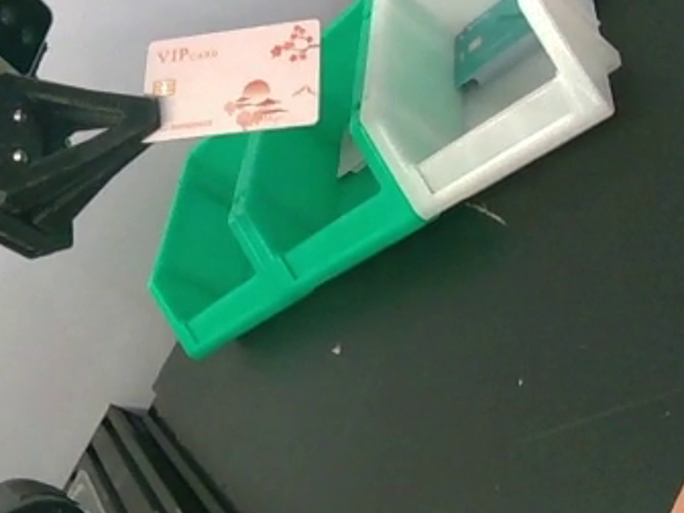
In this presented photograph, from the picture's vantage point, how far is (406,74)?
48.0 cm

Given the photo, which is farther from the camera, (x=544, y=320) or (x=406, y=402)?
(x=406, y=402)

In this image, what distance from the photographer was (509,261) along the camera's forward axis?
0.42 meters

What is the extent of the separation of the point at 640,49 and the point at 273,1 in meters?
0.45

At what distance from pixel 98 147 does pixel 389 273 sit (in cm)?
21.2

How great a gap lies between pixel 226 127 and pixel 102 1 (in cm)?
42.1

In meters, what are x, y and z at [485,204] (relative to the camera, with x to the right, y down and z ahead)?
(0.081, -0.030, 0.457)

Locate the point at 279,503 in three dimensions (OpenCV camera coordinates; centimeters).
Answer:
(-3.7, 14.7, 48.0)

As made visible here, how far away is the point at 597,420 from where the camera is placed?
0.33 m

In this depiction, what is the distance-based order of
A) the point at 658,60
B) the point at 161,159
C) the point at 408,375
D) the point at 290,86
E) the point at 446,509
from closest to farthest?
the point at 290,86, the point at 446,509, the point at 658,60, the point at 408,375, the point at 161,159

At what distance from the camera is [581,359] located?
0.35 metres

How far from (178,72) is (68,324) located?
43.0 cm

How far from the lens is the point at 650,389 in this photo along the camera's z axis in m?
0.32

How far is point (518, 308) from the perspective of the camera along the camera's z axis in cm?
39.8

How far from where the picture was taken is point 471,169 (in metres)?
0.42

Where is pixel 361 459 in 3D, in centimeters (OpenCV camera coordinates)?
(1.0, 11.0, 43.9)

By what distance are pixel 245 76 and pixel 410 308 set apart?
177 millimetres

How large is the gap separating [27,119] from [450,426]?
9.79 inches

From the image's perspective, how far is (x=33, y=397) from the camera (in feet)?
2.38

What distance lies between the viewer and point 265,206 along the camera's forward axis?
0.53 metres

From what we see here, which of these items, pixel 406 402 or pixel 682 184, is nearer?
pixel 682 184

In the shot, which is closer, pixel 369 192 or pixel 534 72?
pixel 534 72

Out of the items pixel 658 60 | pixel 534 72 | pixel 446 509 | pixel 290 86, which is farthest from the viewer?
pixel 534 72
